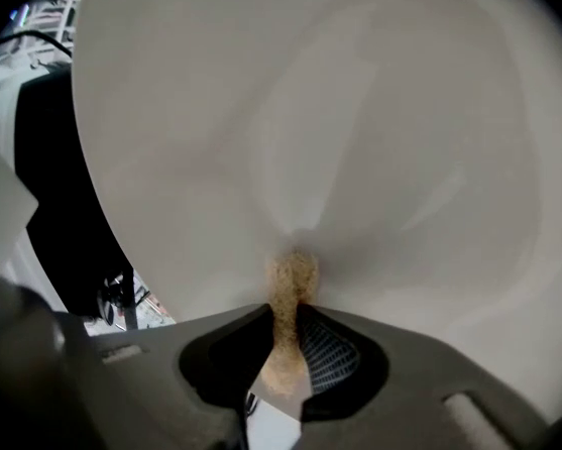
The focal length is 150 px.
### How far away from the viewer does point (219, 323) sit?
The camera is 0.071 metres from point (219, 323).

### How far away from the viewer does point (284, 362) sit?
The camera is 0.097 metres from point (284, 362).

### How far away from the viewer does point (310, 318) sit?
The camera is 0.089 metres from point (310, 318).

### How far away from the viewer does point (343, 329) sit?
The camera is 0.065 metres from point (343, 329).

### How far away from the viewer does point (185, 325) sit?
The camera is 0.063 metres from point (185, 325).

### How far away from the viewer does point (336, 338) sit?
The camera is 0.061 metres from point (336, 338).

